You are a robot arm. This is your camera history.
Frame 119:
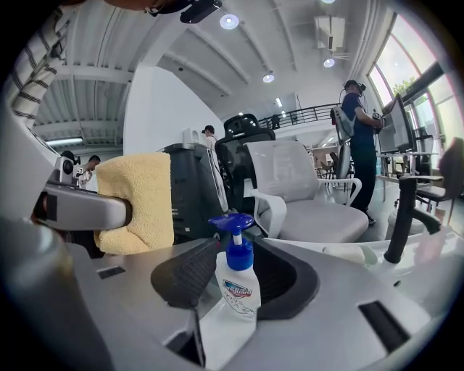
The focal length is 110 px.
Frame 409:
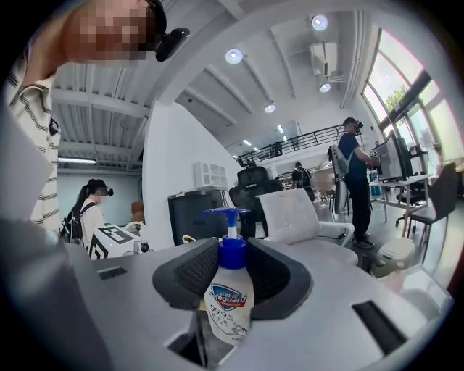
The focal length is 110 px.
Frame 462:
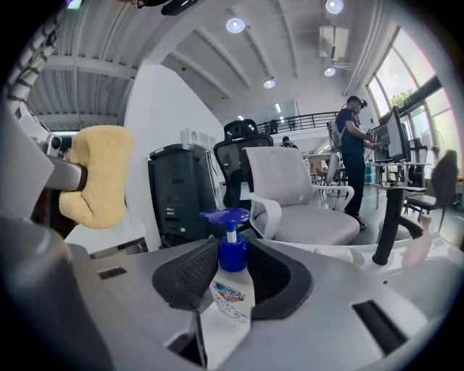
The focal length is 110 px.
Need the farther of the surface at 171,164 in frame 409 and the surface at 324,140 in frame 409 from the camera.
surface at 324,140 in frame 409
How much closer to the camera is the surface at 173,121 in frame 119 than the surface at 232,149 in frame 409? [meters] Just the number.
4.95
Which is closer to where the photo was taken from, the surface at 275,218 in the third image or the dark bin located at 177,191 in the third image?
surface at 275,218 in the third image
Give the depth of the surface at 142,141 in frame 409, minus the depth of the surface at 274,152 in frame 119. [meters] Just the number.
1.20
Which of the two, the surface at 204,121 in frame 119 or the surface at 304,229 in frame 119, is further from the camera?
surface at 204,121 in frame 119
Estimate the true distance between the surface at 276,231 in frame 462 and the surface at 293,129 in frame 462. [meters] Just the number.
6.13
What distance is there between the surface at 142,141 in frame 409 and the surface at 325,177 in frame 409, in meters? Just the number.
7.92
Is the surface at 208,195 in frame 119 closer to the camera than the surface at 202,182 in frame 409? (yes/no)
yes
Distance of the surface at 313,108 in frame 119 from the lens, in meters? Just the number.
3.89
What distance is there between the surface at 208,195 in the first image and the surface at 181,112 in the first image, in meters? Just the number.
2.35
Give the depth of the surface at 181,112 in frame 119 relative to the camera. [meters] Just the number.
2.16
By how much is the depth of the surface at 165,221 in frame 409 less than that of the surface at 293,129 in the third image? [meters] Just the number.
3.80
